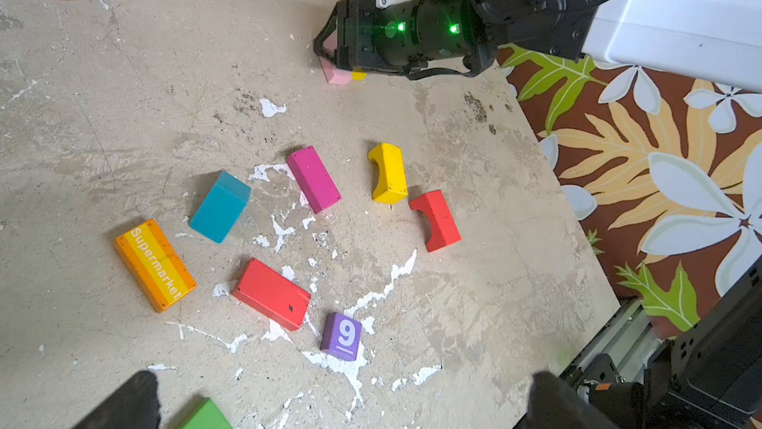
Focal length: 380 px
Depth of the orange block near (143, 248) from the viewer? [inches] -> It's 10.3 inches away.
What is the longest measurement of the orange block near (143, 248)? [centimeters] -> That's around 5.7 centimeters.
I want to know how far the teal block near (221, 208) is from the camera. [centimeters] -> The teal block near (221, 208) sits about 30.2 centimeters away.
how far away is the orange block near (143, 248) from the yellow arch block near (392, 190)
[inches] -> My estimate is 9.5 inches.
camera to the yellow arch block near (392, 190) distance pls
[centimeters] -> That's 40.4 centimeters.
